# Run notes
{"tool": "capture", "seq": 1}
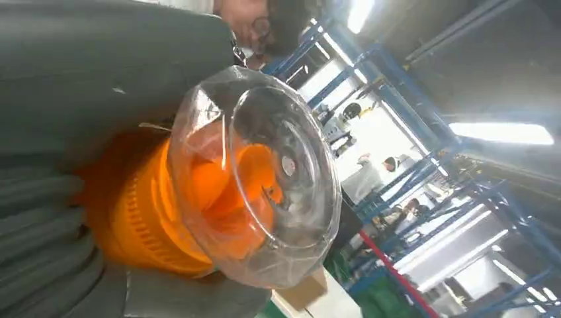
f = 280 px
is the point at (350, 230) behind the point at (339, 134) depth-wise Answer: no
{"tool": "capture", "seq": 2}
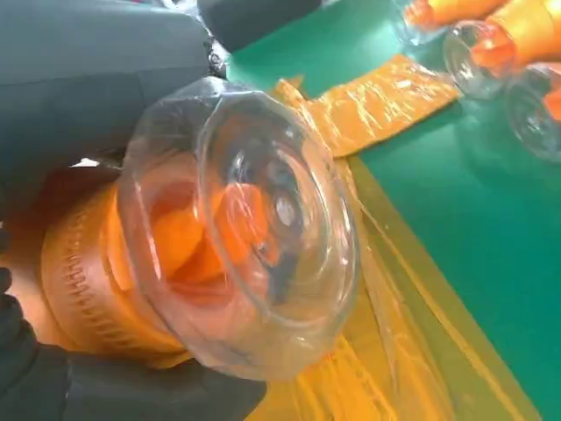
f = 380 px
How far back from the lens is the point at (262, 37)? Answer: 0.70 metres
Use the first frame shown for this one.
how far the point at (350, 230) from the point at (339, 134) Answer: 1.51 metres
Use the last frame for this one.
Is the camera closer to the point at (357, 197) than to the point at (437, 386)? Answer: no
